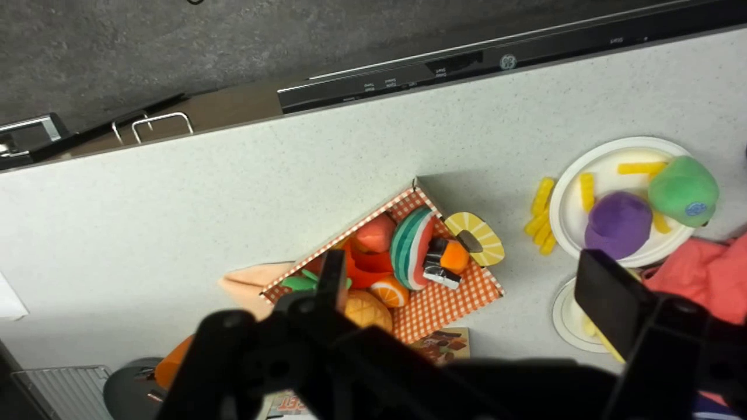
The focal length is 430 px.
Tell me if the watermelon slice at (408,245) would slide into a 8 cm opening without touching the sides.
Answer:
Yes
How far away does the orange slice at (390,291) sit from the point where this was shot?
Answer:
60.9 cm
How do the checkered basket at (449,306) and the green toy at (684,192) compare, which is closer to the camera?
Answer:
The green toy
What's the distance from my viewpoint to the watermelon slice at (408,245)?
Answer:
55.3 cm
